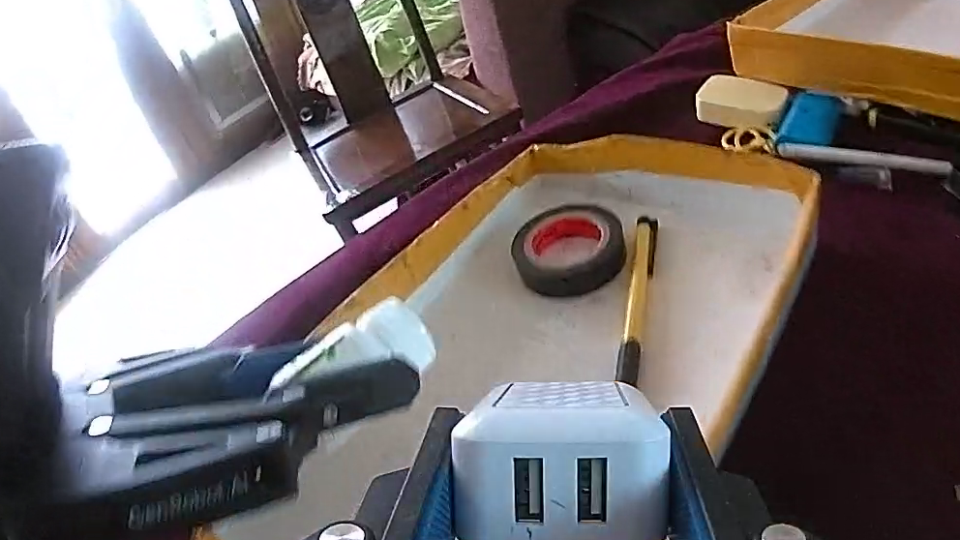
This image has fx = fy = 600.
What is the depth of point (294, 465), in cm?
13.1
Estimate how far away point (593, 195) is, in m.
0.353
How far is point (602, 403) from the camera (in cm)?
10.9
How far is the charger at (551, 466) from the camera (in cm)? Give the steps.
Physical span ≈ 3.8 cm
Endpoints: (453, 466), (670, 466)
Apparent span = 670 − 453 = 217 px
Depth = focal length × physical span ÷ apparent span = 600 × 3.8 ÷ 217 = 10.5 cm
